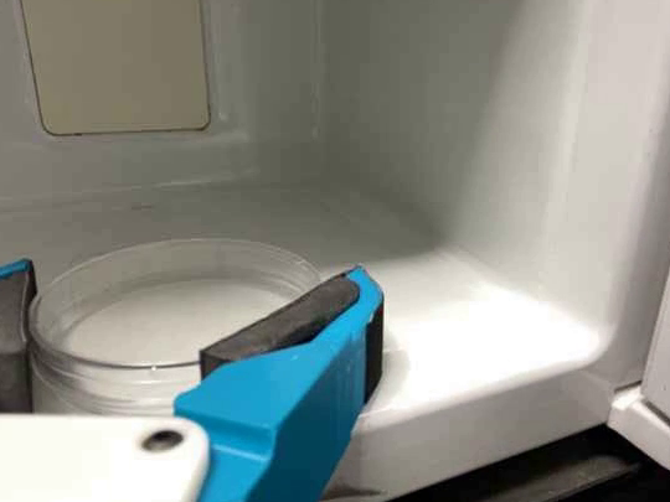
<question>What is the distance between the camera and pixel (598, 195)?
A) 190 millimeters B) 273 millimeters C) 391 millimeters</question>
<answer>A) 190 millimeters</answer>
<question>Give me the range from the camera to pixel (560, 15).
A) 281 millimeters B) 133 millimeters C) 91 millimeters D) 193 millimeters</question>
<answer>D) 193 millimeters</answer>
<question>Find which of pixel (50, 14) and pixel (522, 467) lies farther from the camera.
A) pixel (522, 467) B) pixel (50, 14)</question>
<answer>B) pixel (50, 14)</answer>
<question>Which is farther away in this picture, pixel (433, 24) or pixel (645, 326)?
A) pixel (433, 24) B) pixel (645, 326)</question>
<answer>A) pixel (433, 24)</answer>
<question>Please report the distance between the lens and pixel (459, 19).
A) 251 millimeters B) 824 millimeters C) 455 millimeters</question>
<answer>A) 251 millimeters</answer>
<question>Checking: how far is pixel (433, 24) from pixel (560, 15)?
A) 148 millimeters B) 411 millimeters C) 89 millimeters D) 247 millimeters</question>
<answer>C) 89 millimeters</answer>
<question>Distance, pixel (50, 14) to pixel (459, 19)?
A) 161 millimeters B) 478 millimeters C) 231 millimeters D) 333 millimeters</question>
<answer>C) 231 millimeters</answer>
